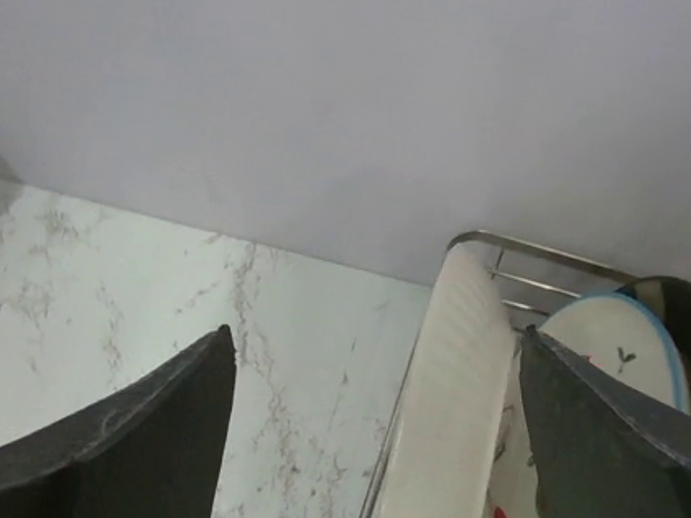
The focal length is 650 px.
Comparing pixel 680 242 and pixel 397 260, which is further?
pixel 397 260

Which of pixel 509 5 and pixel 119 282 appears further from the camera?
pixel 119 282

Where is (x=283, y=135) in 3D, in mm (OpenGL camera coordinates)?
(-36, 74, -389)

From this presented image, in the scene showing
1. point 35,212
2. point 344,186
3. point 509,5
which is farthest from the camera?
point 35,212

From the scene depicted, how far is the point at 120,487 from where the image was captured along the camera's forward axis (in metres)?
0.088

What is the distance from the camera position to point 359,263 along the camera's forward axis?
0.513 m

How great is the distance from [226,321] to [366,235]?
0.128 m

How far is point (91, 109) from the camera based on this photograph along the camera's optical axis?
425 mm

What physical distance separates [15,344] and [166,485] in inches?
17.46

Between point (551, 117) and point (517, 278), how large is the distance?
6.12 inches

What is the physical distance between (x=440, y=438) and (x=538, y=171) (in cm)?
15.7

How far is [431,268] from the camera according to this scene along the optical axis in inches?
19.05

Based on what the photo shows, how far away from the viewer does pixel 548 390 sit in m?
0.125

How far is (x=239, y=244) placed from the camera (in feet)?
1.745

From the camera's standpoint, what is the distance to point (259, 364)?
0.484 metres

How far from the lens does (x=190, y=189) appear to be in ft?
1.591

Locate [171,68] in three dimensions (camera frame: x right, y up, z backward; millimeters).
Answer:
(-96, 106, -363)

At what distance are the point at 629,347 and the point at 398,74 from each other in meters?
0.181

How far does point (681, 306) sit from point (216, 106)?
275 mm

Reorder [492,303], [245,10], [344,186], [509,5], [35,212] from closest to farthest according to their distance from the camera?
[509,5] → [245,10] → [492,303] → [344,186] → [35,212]

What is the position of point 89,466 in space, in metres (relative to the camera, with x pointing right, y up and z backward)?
(-0.031, -0.025, -0.079)

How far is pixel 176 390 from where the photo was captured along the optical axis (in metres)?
0.111

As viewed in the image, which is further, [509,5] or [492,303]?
[492,303]
